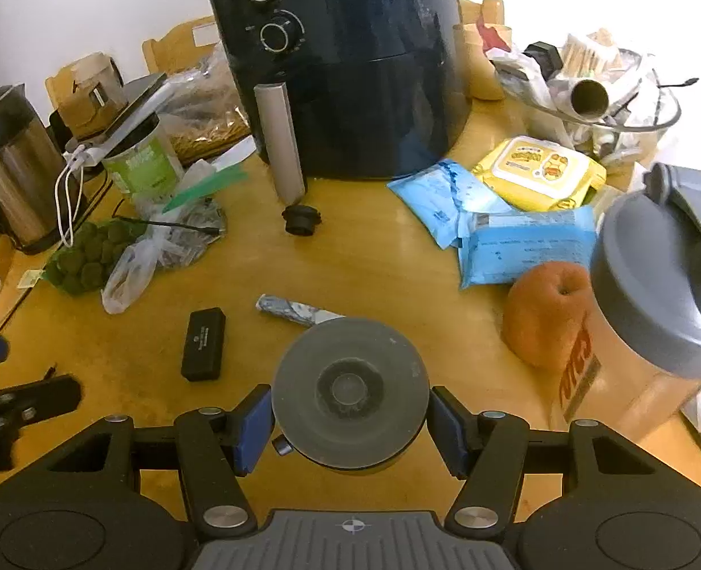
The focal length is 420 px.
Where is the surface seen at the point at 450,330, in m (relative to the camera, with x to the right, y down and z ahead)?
(0.080, 0.036, 0.334)

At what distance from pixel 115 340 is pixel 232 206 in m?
0.211

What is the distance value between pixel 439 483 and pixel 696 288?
20.6cm

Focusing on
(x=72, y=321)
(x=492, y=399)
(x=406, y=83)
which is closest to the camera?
(x=492, y=399)

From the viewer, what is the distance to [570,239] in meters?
0.318

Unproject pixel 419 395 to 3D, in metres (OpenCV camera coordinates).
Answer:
(0.022, 0.035, 0.132)

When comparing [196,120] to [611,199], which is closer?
[611,199]

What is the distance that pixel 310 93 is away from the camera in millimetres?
397

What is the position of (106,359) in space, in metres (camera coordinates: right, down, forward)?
(-0.251, 0.075, 0.382)

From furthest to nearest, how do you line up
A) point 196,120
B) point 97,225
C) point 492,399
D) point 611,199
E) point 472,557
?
point 196,120, point 97,225, point 611,199, point 492,399, point 472,557

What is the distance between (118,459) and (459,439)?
3.07 inches

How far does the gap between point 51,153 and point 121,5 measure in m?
0.587

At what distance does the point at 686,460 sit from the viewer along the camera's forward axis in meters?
0.217

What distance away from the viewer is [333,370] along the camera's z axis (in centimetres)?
13.9

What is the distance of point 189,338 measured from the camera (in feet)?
1.179

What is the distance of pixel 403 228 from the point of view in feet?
1.373

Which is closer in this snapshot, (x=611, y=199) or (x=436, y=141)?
(x=611, y=199)

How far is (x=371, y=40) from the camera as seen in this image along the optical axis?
1.137ft

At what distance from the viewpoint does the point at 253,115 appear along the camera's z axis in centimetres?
46.6

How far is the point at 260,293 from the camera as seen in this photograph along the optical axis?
399 millimetres

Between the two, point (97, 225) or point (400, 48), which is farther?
point (97, 225)

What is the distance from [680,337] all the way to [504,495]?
0.341 ft

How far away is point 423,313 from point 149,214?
1.132ft
